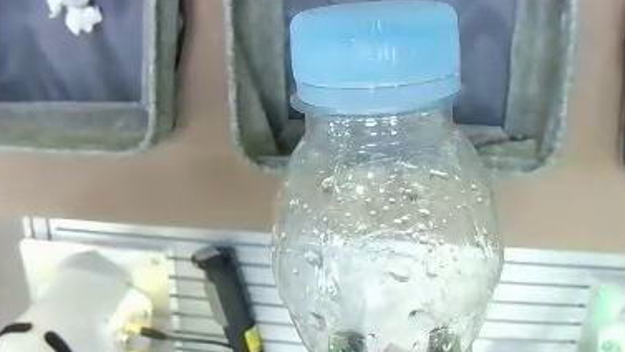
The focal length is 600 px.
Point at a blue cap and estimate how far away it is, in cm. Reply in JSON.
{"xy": [378, 57], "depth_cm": 9.5}
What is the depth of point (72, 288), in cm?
74.9
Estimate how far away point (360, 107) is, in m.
0.097
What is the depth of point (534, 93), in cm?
54.1
